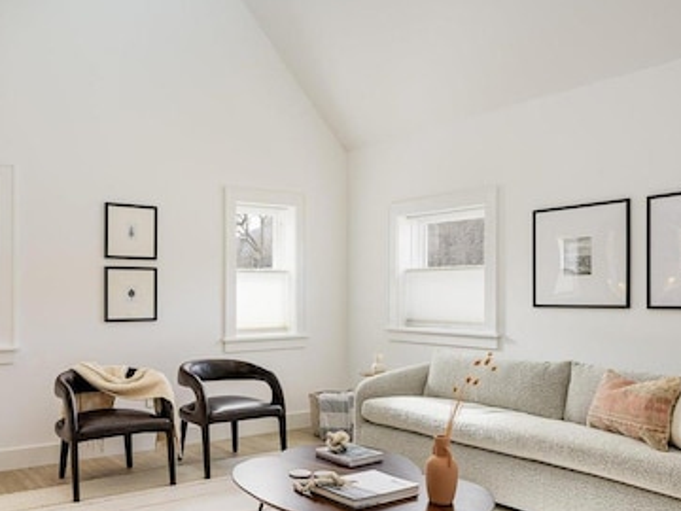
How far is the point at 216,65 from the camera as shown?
5.43m

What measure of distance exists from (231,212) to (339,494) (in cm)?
322

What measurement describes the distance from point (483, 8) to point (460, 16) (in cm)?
17

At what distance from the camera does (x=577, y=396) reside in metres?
3.97

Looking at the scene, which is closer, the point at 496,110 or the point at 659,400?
the point at 659,400

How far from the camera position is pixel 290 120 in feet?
19.3

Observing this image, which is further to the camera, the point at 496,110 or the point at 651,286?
the point at 496,110

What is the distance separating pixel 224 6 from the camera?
546 centimetres

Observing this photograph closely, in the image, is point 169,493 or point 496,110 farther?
point 496,110

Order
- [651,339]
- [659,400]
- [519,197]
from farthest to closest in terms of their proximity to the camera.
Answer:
[519,197] > [651,339] > [659,400]

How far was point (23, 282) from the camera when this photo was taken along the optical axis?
4.34 m

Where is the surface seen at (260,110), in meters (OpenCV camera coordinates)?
(-0.68, -1.19, 5.67)

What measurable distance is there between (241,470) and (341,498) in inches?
27.1

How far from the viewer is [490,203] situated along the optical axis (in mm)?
5066

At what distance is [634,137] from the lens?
430cm

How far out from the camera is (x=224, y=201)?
5.39m

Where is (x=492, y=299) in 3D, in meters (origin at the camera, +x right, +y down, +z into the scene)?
(1.10, 0.34, 5.04)

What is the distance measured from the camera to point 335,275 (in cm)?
614

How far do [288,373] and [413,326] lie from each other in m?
1.14

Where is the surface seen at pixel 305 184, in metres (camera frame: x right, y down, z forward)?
(-0.32, -0.61, 5.94)

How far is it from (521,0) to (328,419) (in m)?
3.13

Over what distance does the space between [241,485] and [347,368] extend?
3336 millimetres

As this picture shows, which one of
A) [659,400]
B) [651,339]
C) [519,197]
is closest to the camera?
[659,400]
